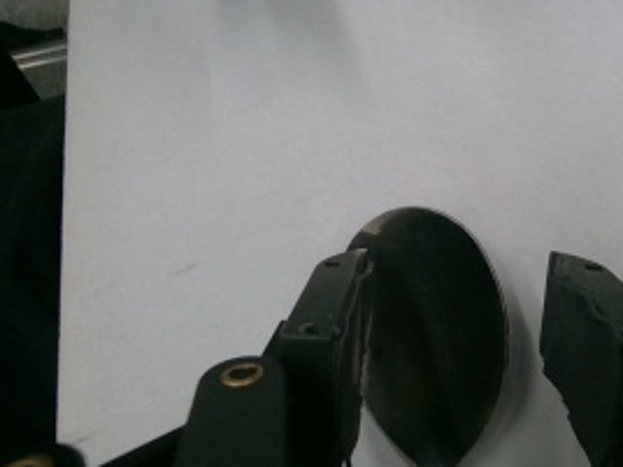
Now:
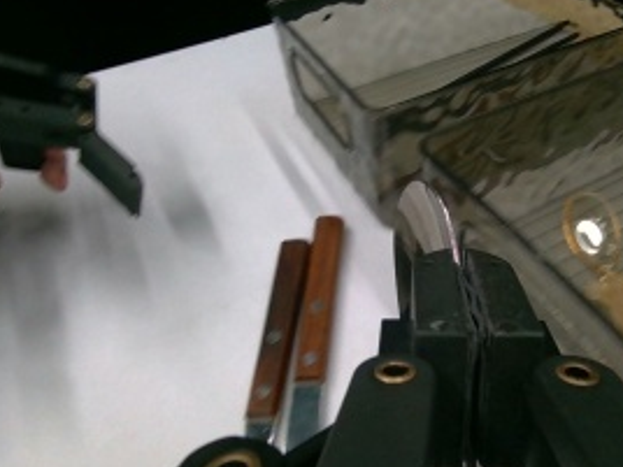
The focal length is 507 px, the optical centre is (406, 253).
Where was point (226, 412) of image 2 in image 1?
[611, 102]
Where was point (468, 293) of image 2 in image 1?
on the gripper
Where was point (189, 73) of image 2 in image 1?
out of view
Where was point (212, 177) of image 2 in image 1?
out of view
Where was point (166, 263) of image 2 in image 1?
out of view
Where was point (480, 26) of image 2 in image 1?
out of view
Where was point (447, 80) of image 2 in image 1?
out of view
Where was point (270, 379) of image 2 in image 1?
out of view
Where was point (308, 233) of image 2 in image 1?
out of view
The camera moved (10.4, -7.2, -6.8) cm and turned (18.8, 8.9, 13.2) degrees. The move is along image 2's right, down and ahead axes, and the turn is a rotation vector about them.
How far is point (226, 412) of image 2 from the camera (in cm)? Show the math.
In image 1: (611, 102)
Lens distortion: small
Without the rotation = (611, 102) rotated by (-18.8, -8.9, -13.2) degrees = (499, 244)
Disparity in x = 499 - 226 = 273 px
Pixels from centre = 499 - 406 = 93 px
Depth = (focal length * move right - pixels from centre * move ahead) / disparity = (507 * 10.4 - 93 * (-6.8)) / 273 = (5272.8 - (-632.4)) / 273 = 5905.2 / 273 = 21.6 cm
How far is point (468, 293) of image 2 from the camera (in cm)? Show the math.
In image 1: it moves with the camera, so can't triangulate
Estimated depth: about 9.1 cm
